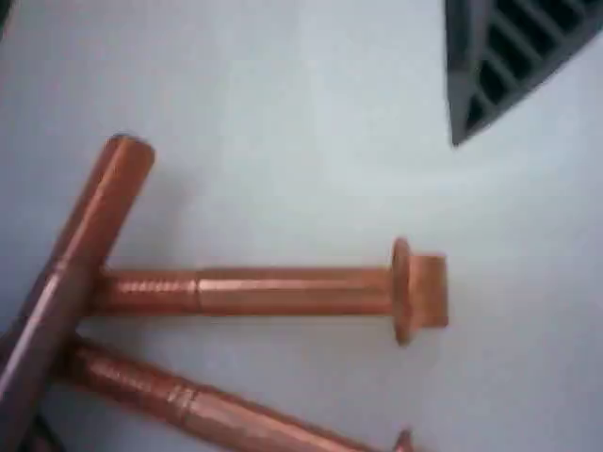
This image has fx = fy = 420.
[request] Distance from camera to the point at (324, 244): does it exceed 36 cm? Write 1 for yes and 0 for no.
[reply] 0
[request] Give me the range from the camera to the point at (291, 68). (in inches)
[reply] approx. 7.3 in
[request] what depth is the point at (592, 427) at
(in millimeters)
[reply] approx. 188 mm
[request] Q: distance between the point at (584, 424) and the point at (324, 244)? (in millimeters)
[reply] approx. 141 mm
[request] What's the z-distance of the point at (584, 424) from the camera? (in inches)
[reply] approx. 7.4 in
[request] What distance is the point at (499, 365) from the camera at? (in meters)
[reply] approx. 0.190 m
